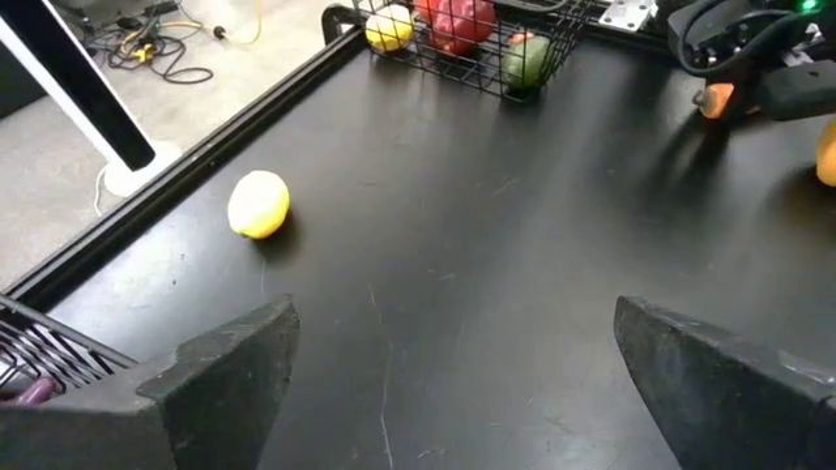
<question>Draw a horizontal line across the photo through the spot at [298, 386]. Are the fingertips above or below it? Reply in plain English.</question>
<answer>The fingertips appear above the spot at [298, 386] in the photo.</answer>
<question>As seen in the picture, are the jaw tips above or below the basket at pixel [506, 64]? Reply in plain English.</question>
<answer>In the picture, the jaw tips are below the basket at pixel [506, 64].</answer>
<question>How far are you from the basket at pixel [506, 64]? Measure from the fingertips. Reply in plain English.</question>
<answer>The gap between the jaw tips and the basket at pixel [506, 64] is about 440 mm.</answer>
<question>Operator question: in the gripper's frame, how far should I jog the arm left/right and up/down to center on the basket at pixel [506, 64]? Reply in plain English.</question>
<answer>The alignment correction needed for the basket at pixel [506, 64] in the end effector's frame is 85 mm right and 78 mm up.</answer>
